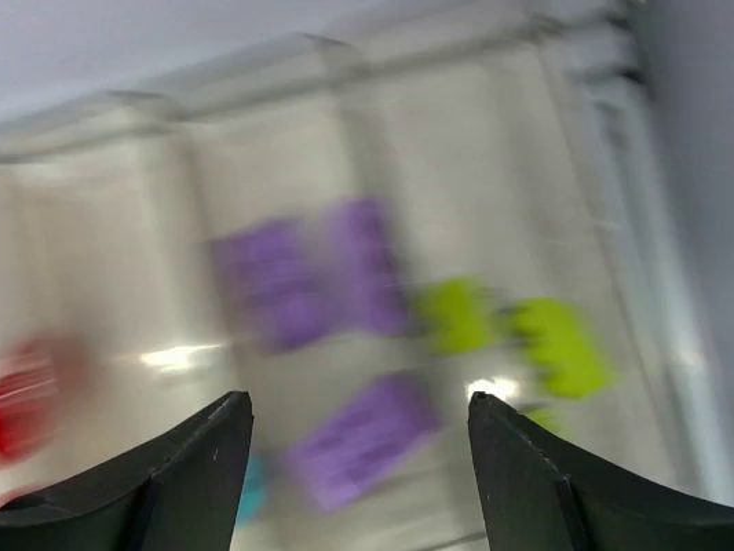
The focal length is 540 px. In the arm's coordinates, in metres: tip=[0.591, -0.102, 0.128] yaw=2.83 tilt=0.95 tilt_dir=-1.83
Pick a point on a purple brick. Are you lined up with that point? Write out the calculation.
Purple brick: pixel (354, 448)
Going straight down, the gripper lands at: (374, 395)
Gap right in the picture: about -0.009 m
Gap up in the picture: about -0.022 m
Picture right, in the arm's axes = (cos(yaw), sin(yaw)) = (cos(2.83), sin(2.83)) = (-0.952, 0.307)
Picture up, in the arm's axes = (-sin(yaw), cos(yaw)) = (-0.307, -0.952)
Move = gap right * picture right + gap up * picture up = -0.009 * (-0.952, 0.307) + (-0.022) * (-0.307, -0.952) = (0.015, 0.018) m
Target = tip + move = (0.591, -0.102) + (0.015, 0.018) = (0.606, -0.084) m
Length of the move = sqrt(0.015^2 + 0.018^2) = 0.023 m
Lined up (within 0.02 m)? 0.023 >= 0.02, so no
